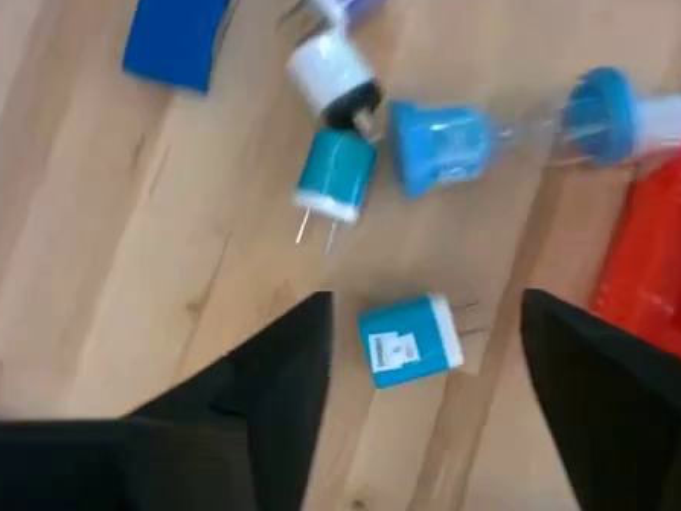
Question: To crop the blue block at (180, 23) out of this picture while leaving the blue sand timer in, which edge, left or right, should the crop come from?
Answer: left

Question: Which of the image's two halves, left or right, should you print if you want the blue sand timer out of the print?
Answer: left

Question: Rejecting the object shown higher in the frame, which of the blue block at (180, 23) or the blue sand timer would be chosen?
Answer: the blue sand timer

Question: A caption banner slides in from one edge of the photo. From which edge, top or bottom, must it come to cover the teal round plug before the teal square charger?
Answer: top

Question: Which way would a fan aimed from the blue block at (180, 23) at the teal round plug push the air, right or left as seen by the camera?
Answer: right

